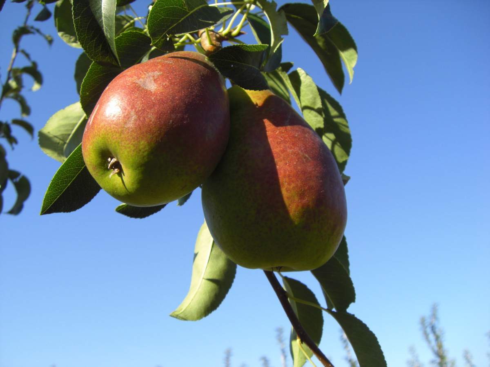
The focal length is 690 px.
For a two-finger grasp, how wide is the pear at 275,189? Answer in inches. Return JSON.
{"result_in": 2.5}
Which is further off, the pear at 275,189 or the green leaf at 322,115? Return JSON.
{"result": "green leaf"}
